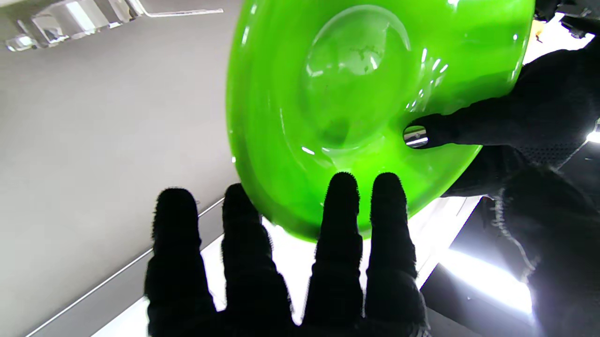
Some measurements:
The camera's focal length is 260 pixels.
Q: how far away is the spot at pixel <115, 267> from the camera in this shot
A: 37.9 cm
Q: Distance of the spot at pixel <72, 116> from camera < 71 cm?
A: yes
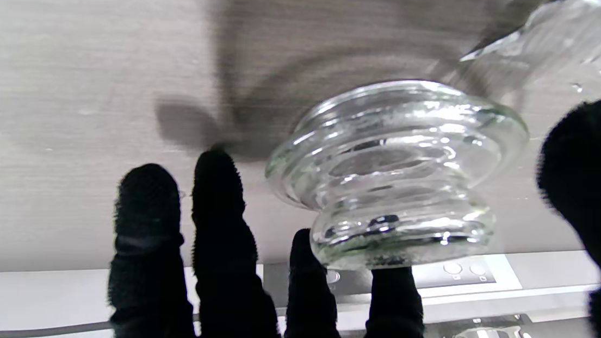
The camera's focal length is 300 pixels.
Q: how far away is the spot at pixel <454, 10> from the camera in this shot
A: 7.3 cm
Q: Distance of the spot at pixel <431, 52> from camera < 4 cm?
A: no
